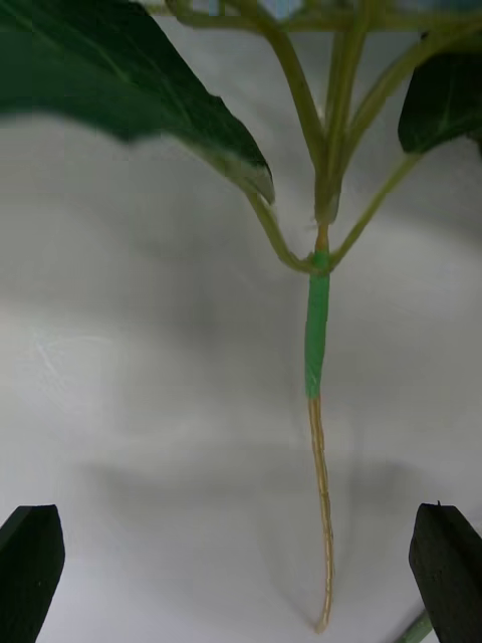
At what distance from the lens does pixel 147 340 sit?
11.5 centimetres

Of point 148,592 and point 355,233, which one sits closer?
point 355,233

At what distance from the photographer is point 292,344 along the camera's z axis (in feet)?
0.380

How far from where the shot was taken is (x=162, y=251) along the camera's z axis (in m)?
0.105

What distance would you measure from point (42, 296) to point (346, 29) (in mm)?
100

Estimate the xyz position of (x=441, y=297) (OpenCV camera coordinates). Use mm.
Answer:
(57, -7, 110)

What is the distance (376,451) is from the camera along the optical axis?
0.131 m

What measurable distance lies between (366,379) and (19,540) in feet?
0.322

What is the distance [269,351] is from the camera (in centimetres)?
11.7

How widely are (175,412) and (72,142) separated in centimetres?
8.1

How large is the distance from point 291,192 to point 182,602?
0.167 meters

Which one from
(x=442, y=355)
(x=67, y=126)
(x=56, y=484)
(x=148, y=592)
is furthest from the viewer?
(x=148, y=592)

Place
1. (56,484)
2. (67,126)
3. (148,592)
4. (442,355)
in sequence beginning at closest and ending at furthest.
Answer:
(67,126)
(442,355)
(56,484)
(148,592)

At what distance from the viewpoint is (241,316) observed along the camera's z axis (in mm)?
112

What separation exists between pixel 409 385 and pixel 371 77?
85 mm

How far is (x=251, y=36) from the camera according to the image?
8.6cm

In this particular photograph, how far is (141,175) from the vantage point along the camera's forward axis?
0.098 m

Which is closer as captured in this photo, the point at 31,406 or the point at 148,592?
the point at 31,406

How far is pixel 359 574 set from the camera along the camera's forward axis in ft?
0.510

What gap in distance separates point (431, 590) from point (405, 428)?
47 mm

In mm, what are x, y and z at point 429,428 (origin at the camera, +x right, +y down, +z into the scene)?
(62, 35, 127)

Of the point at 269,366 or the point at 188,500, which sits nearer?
the point at 269,366

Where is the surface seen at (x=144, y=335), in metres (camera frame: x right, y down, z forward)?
(-0.028, 0.004, 0.115)
